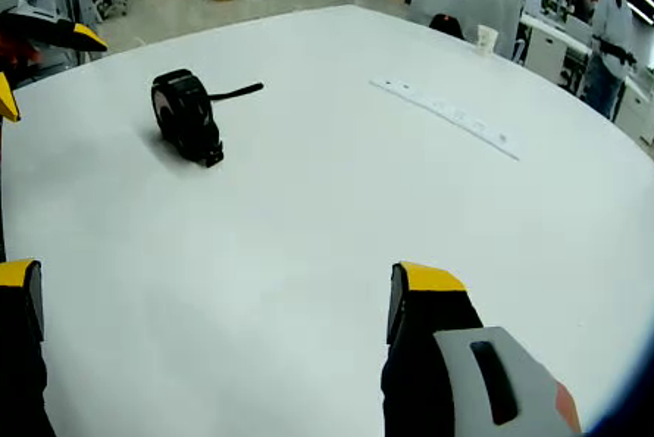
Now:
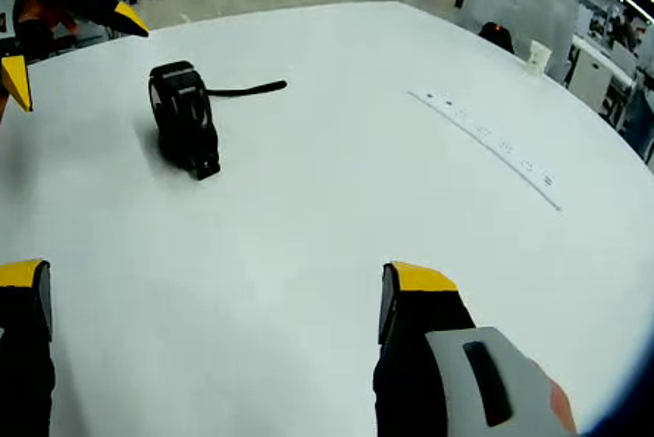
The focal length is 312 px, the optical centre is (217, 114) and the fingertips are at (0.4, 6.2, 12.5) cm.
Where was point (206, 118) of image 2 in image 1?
[208, 116]
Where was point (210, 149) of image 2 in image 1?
[214, 141]
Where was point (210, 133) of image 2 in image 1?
[212, 128]
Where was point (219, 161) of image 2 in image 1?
[222, 150]
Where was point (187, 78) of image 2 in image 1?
[191, 82]
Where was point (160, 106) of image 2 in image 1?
[167, 108]
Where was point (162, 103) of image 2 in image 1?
[169, 105]
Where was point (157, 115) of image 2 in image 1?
[161, 119]
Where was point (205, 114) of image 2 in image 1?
[207, 112]
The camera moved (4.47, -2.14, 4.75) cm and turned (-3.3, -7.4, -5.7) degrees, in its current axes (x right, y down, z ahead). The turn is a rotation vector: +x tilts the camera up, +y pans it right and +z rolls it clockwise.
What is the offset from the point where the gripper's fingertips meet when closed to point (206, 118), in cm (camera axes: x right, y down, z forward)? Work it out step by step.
Match in image 1: (208, 116)
Lens distortion: small
With the camera's turn undone = (208, 116) rotated by (3.3, 7.4, 5.7) degrees = (249, 99)
Parallax in x = 249 - 206 = 43 px
Pixels from centre = 249 - 217 = 32 px
Depth = (focal length * move right - pixels from centre * move ahead) / parallax = (312 * 4.47 - 32 * 4.75) / 43 = (1394.64 - 152) / 43 = 1242.64 / 43 = 28.9 cm
Right of the camera = (x - centre x) * depth / focal length = (206 - 217) * 28.9 / 312 = -1.0 cm
Down from the camera = (y - centre y) * depth / focal length = (118 - 114) * 28.9 / 312 = 0.4 cm
Offset = (right, down, depth) - fingertips = (-1.0, 0.4, 28.9) - (0.4, 6.2, 12.5) = (-1.4, -5.8, 16.4) cm
Between the fingers? no
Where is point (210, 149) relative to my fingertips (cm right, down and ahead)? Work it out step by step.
Match in image 1: (214, 141)
Lens distortion: small
With the camera's turn undone = (214, 141) rotated by (3.3, 7.4, 5.7) degrees = (253, 125)
Parallax in x = 253 - 210 = 43 px
Pixels from centre = 253 - 217 = 36 px
Depth = (focal length * move right - pixels from centre * move ahead) / parallax = (312 * 4.47 - 36 * 4.75) / 43 = (1394.64 - 171) / 43 = 1223.64 / 43 = 28.5 cm
Right of the camera = (x - centre x) * depth / focal length = (210 - 217) * 28.5 / 312 = -0.6 cm
Down from the camera = (y - centre y) * depth / focal length = (149 - 114) * 28.5 / 312 = 3.2 cm
Offset = (right, down, depth) - fingertips = (-0.6, 3.2, 28.5) - (0.4, 6.2, 12.5) = (-1.0, -3.0, 16.0) cm
Between the fingers? no
